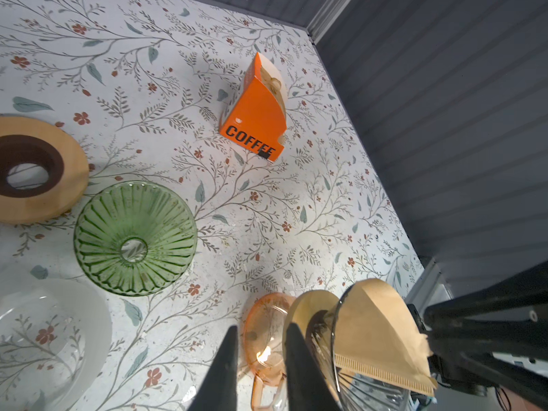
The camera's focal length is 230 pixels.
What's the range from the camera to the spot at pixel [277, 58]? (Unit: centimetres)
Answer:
55.1 cm.
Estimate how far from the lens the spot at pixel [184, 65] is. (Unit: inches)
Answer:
15.1 in.
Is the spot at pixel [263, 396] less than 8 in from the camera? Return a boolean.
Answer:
False
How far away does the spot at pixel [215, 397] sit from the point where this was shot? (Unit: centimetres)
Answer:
6.0 cm.
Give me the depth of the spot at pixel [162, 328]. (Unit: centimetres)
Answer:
24.9 cm.
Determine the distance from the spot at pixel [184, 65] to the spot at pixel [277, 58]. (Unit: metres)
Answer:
0.254 m.
